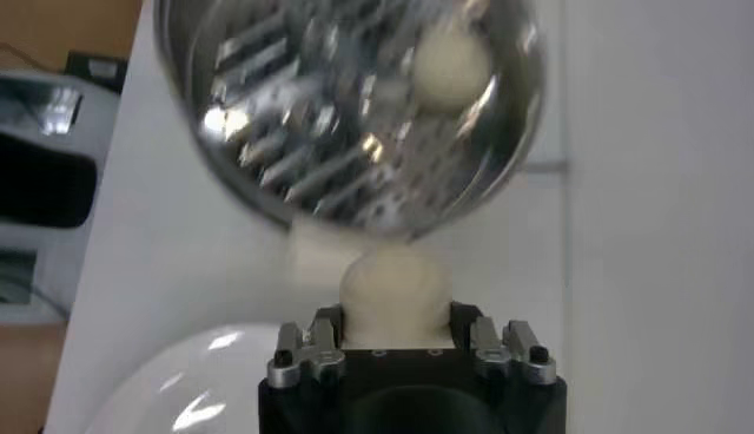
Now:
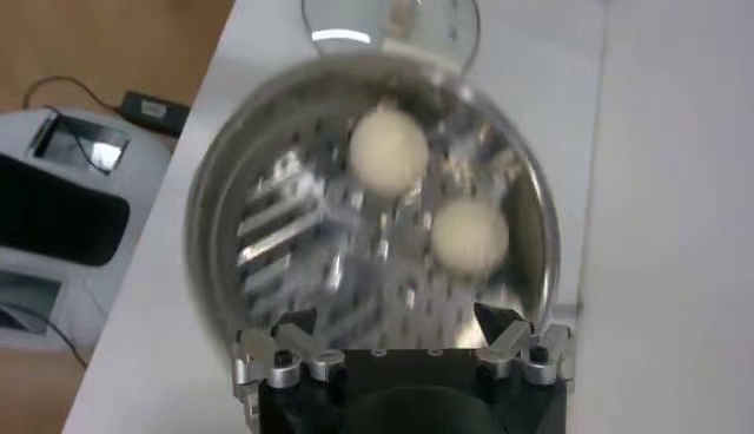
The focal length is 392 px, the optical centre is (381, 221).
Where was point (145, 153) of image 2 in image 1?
[102, 109]
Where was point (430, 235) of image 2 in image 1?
[412, 73]
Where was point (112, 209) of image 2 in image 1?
[79, 169]
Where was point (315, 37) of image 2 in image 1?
out of view
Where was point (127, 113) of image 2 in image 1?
[75, 76]
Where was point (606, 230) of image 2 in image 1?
[582, 84]
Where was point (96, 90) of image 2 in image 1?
[33, 55]
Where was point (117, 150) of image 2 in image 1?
[71, 109]
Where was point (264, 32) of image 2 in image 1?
out of view
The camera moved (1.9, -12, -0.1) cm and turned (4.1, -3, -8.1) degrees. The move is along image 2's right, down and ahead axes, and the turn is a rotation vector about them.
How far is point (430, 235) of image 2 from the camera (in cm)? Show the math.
Match in image 1: (412, 73)
Lens distortion: small
Without the rotation = (412, 73) rotated by (-4.1, 3, 8.1) degrees = (450, 110)
Disparity in y = 110 - 235 = -125 px
Pixels from centre = 110 - 221 = -111 px
Depth = (focal length * move down - pixels from centre * move ahead) / disparity = (392 * (-12) - (-111) * (-0.1)) / (-125) = (-4704 - 11.1) / (-125) = -4715.1 / (-125) = 37.7 cm
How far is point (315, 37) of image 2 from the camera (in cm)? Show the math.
Match in image 1: out of view, so can't triangulate
Depth ~ 57.5 cm
